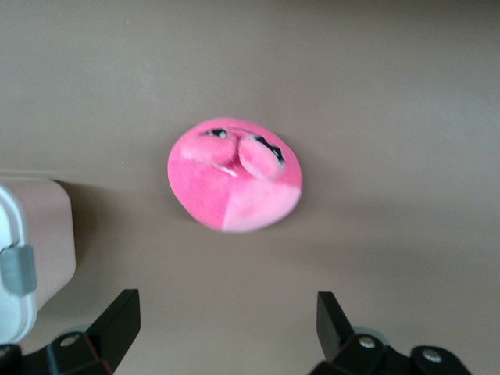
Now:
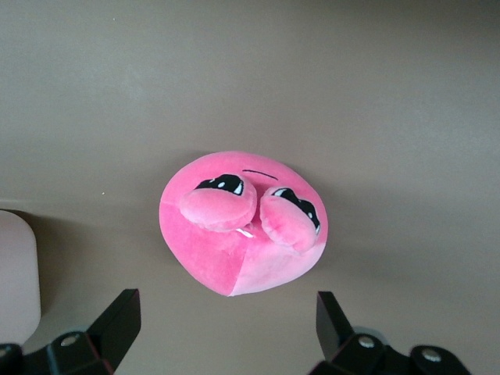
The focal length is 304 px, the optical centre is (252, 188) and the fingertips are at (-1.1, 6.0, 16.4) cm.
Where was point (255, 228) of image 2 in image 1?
[237, 167]
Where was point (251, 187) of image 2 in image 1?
[233, 136]
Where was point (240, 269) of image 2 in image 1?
[228, 200]
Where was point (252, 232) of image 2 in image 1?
[235, 171]
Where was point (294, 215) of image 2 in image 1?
[261, 150]
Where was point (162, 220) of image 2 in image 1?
[170, 172]
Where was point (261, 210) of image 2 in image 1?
[239, 149]
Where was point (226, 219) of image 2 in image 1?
[214, 154]
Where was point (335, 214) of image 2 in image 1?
[312, 172]
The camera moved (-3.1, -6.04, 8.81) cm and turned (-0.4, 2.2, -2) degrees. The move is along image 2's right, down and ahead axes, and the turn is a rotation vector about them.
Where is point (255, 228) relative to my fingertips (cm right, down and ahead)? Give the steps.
In image 1: (237, 167)
Lens distortion: small
Corrected for the turn = (237, 167) rotated by (0.4, -2.2, 2) degrees = (226, 164)
Disparity in y = 164 - 228 = -64 px
Pixels from centre = 164 - 188 = -24 px
Depth = (focal length × move down - pixels from centre × move ahead) / disparity = (304 × (-6.04) - (-24) × 8.81) / (-64) = (-1836.16 - (-211.44)) / (-64) = -1624.72 / (-64) = 25.4 cm
Right of the camera = (x - centre x) × depth / focal length = (255 - 252) × 25.4 / 304 = 0.3 cm
Down from the camera = (y - centre y) × depth / focal length = (228 - 188) × 25.4 / 304 = 3.3 cm
From the fingertips = (right, down, depth) - fingertips = (0.3, 3.3, 25.4) - (-1.1, 6.0, 16.4) = (1.4, -2.7, 9.0) cm
Between the fingers? no
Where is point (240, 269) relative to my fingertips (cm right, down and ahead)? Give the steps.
In image 1: (228, 200)
Lens distortion: small
Corrected for the turn = (228, 200) rotated by (0.4, -2.2, 2) degrees = (216, 197)
Disparity in y = 197 - 269 = -72 px
Pixels from centre = 197 - 188 = 9 px
Depth = (focal length × move down - pixels from centre × move ahead) / disparity = (304 × (-6.04) - 9 × 8.81) / (-72) = (-1836.16 - 79.29) / (-72) = -1915.45 / (-72) = 26.6 cm
Right of the camera = (x - centre x) × depth / focal length = (240 - 252) × 26.6 / 304 = -1.1 cm
Down from the camera = (y - centre y) × depth / focal length = (269 - 188) × 26.6 / 304 = 7.1 cm
From the fingertips = (right, down, depth) - fingertips = (-1.1, 7.1, 26.6) - (-1.1, 6.0, 16.4) = (0.0, 1.1, 10.2) cm
Between the fingers? no
